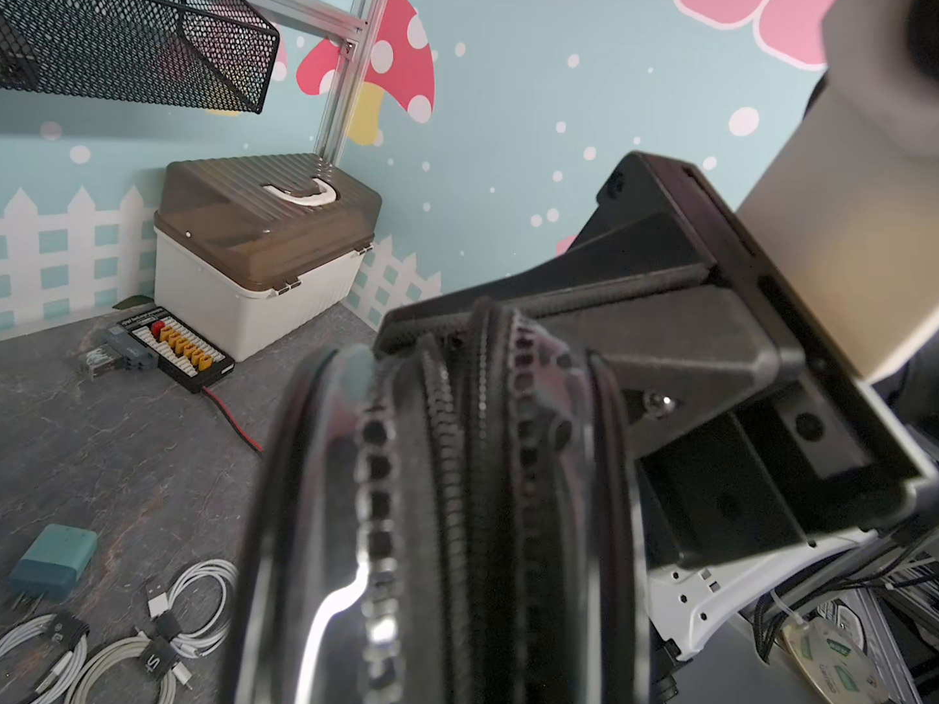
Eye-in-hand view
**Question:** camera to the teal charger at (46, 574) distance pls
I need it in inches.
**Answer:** 13.9 inches.

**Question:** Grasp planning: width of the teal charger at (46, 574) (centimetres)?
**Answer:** 4.6 centimetres.

